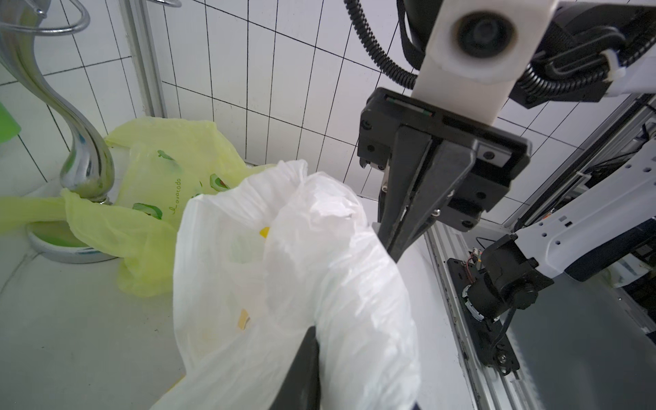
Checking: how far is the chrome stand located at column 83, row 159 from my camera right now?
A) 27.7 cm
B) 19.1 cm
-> A
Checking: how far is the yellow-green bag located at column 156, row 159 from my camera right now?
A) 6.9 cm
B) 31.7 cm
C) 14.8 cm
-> B
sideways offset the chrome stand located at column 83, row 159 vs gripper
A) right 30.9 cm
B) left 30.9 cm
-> B
